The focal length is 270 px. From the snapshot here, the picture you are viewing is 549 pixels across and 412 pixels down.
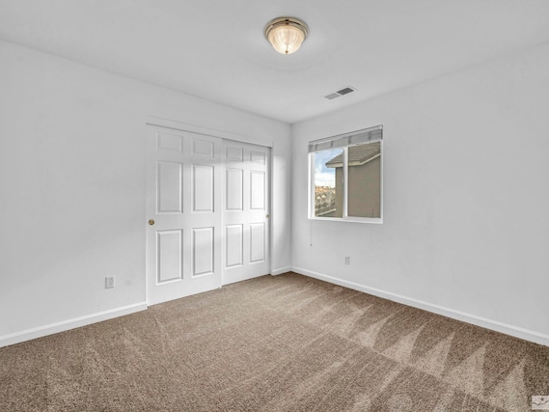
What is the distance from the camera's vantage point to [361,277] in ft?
11.4

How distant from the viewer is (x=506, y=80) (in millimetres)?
2312

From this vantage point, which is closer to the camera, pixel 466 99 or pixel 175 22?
pixel 175 22

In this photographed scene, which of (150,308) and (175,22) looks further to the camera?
(150,308)

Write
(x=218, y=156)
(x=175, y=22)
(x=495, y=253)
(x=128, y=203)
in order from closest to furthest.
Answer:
1. (x=175, y=22)
2. (x=495, y=253)
3. (x=128, y=203)
4. (x=218, y=156)

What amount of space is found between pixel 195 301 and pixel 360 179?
268 centimetres

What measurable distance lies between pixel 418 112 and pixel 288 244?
2628mm

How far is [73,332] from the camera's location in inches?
96.8

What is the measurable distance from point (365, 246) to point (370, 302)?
682 mm

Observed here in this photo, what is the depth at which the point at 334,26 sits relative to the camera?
1988mm

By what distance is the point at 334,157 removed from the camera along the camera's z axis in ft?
13.0

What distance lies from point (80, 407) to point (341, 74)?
3233 mm

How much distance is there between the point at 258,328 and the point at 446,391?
1.49 metres

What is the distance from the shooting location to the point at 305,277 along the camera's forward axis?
13.6 feet

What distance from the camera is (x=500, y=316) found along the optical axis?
2374mm

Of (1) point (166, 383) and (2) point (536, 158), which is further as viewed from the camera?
(2) point (536, 158)

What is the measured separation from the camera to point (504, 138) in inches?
91.6

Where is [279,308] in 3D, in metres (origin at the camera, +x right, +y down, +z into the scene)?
(0.06, 1.12, 2.99)

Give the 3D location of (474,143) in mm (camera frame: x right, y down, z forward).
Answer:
(1864, -585, 2499)

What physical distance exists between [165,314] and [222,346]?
95 cm

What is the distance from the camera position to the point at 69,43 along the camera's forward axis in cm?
229

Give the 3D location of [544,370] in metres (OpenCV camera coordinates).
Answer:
(1.84, 1.12, 1.81)

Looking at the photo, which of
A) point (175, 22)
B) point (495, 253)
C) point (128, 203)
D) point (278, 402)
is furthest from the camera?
point (128, 203)
